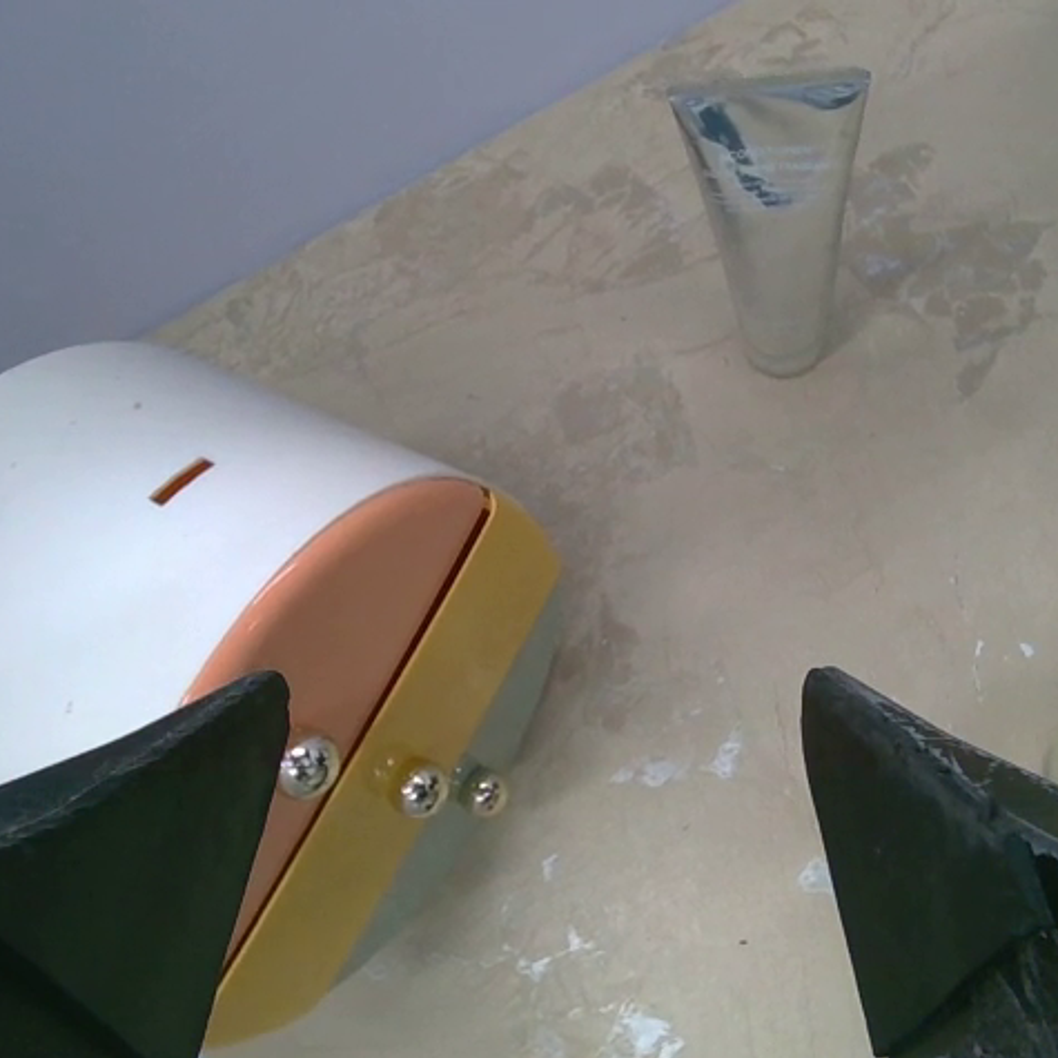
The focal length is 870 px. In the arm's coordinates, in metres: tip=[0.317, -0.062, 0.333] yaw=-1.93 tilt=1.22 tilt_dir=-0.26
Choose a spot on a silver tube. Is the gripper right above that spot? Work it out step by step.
Silver tube: pixel (778, 210)
Spot straight below the gripper: (729, 813)
Offset right in the picture ≈ 0.051 m
Offset up in the picture ≈ 0.243 m
Picture right, in the arm's axes = (cos(yaw), sin(yaw)) = (cos(-1.93), sin(-1.93)) = (-0.352, -0.936)
Picture up, in the arm's axes = (-sin(yaw), cos(yaw)) = (0.936, -0.352)
Move = offset right × picture right + offset up × picture up = 0.051 × (-0.352, -0.936) + 0.243 × (0.936, -0.352) = (0.209, -0.133) m
Target = tip + move = (0.317, -0.062) + (0.209, -0.133) = (0.526, -0.195) m
Distance to move = √(0.209² + (-0.133)²) = 0.248 m
Lined up (within 0.02 m)? 0.248 ≥ 0.02, so no
